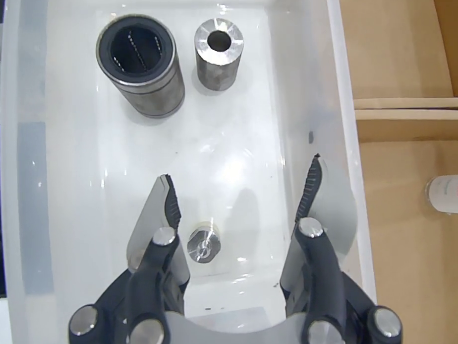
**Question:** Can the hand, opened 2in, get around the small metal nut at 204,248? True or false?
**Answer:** true

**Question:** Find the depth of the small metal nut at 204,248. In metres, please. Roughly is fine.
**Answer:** Depth: 0.22m.

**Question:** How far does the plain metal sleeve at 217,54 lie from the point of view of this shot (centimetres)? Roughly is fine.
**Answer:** 18cm from the camera.

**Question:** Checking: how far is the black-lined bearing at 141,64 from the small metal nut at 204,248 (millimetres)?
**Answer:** roughly 164mm

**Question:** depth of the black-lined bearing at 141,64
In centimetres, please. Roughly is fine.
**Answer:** The depth is 19cm.

